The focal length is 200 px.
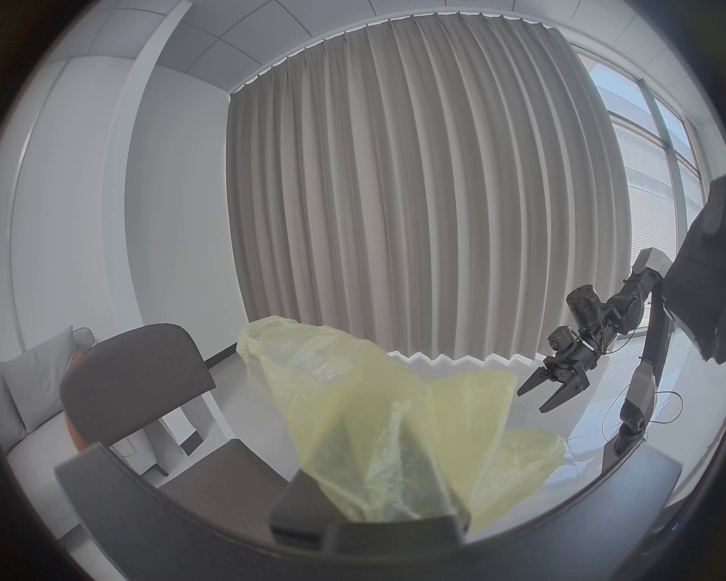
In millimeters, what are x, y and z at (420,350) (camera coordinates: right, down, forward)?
(454, 466, 1480)

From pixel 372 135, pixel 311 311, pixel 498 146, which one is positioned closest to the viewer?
pixel 498 146

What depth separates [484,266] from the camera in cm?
112.5

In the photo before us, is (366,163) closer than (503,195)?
No

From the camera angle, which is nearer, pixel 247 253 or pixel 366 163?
pixel 366 163

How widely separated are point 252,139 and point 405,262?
179.9 cm

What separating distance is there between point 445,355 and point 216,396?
1778 millimetres

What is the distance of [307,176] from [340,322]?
1.212 meters

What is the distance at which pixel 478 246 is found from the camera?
112.3 centimetres

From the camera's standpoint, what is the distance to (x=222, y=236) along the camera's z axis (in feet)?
5.506

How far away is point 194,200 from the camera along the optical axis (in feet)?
4.380

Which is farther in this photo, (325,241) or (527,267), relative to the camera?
(325,241)

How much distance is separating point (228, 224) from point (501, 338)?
266.9 cm

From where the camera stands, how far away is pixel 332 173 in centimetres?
127.1

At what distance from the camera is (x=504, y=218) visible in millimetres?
1017

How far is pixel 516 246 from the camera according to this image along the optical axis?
101.9 cm

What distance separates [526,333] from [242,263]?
2594 millimetres

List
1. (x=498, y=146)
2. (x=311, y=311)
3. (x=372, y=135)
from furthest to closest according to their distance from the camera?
1. (x=311, y=311)
2. (x=372, y=135)
3. (x=498, y=146)

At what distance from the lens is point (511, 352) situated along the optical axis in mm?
1190

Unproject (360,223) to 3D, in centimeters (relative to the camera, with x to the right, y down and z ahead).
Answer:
(-1.9, -48.2, 133.7)

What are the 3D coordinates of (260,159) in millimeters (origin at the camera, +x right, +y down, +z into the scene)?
(-942, -1217, 1454)

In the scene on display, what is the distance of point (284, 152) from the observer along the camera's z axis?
4.410 feet

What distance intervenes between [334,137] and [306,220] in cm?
67.3
